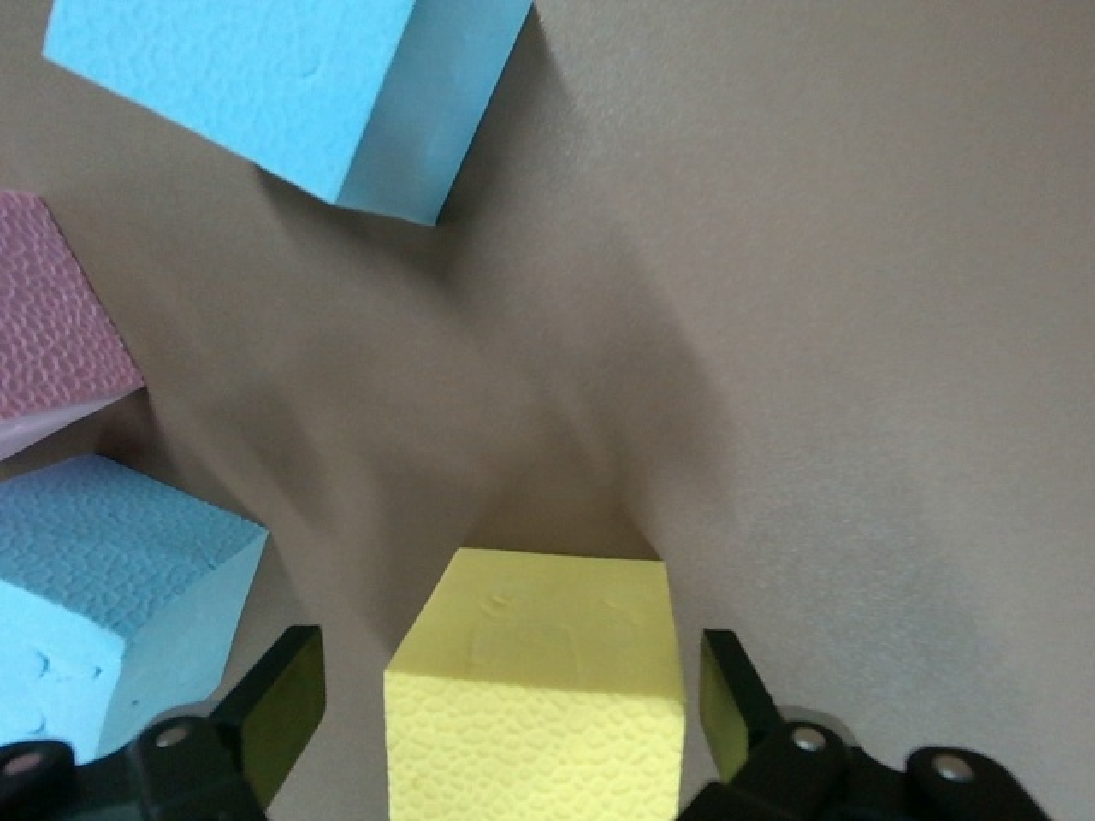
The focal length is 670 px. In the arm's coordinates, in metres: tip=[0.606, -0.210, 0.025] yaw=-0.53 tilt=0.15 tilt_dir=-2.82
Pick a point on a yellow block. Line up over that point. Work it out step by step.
Yellow block: pixel (534, 691)
Spot straight below the gripper: (511, 668)
Offset right in the image ≈ 0.010 m
Offset up in the image ≈ 0.015 m, ignoring height (the point only appears below the landing spot because of the viewpoint)
Image right, in the arm's axes = (cos(yaw), sin(yaw)) = (cos(-0.53), sin(-0.53)) = (0.863, -0.506)
Image up, in the arm's axes = (-sin(yaw), cos(yaw)) = (0.506, 0.863)
Move = offset right × image right + offset up × image up = 0.010 × (0.863, -0.506) + 0.015 × (0.506, 0.863) = (0.016, 0.008) m
Goal = tip + move = (0.606, -0.210) + (0.016, 0.008) = (0.622, -0.202) m
Length of the move = √(0.016² + 0.008²) = 0.018 m
Lined up before moving (within 0.02 m)? 0.018 < 0.02, so yes
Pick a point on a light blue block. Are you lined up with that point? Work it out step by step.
Light blue block: pixel (355, 98)
Spot straight below the gripper: (511, 668)
Offset right in the image ≈ -0.019 m
Offset up in the image ≈ 0.125 m
Image right, in the arm's axes = (cos(yaw), sin(yaw)) = (cos(-0.53), sin(-0.53)) = (0.863, -0.506)
Image up, in the arm's axes = (-sin(yaw), cos(yaw)) = (0.506, 0.863)
Move = offset right × image right + offset up × image up = -0.019 × (0.863, -0.506) + 0.125 × (0.506, 0.863) = (0.047, 0.117) m
Goal = tip + move = (0.606, -0.210) + (0.047, 0.117) = (0.653, -0.093) m
Length of the move = √(0.047² + 0.117²) = 0.126 m
Lined up (within 0.02 m)? 0.126 ≥ 0.02, so no
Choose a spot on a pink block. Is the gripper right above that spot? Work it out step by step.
Pink block: pixel (65, 366)
Spot straight below the gripper: (511, 668)
Offset right in the image ≈ -0.116 m
Offset up in the image ≈ 0.075 m
Image right, in the arm's axes = (cos(yaw), sin(yaw)) = (cos(-0.53), sin(-0.53)) = (0.863, -0.506)
Image up, in the arm's axes = (-sin(yaw), cos(yaw)) = (0.506, 0.863)
Move = offset right × image right + offset up × image up = -0.116 × (0.863, -0.506) + 0.075 × (0.506, 0.863) = (-0.062, 0.123) m
Goal = tip + move = (0.606, -0.210) + (-0.062, 0.123) = (0.544, -0.087) m
Length of the move = √((-0.062)² + 0.123²) = 0.138 m
Lined up (within 0.02 m)? 0.138 ≥ 0.02, so no
